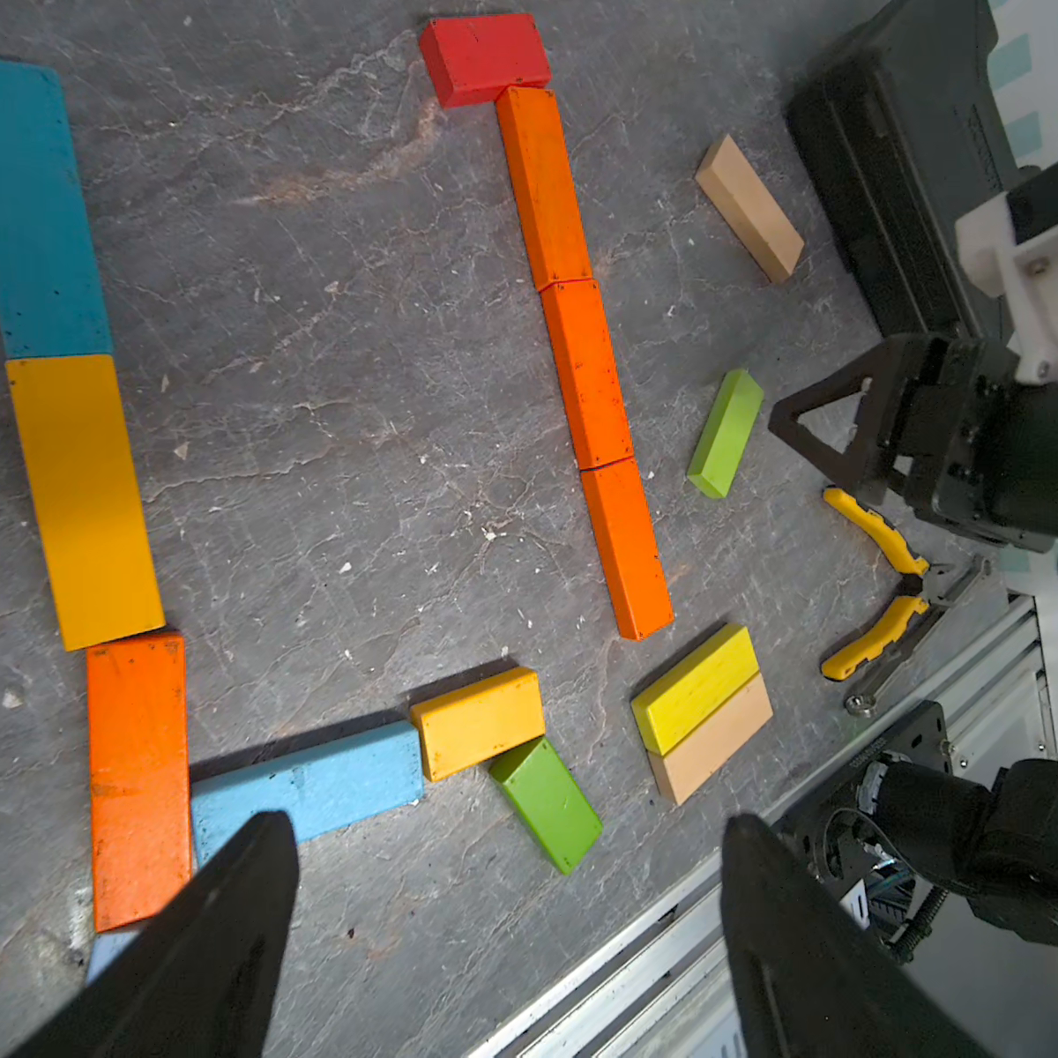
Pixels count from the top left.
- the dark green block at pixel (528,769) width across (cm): 3.0
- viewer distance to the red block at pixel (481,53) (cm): 27.9
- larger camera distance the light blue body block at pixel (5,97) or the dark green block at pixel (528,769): dark green block
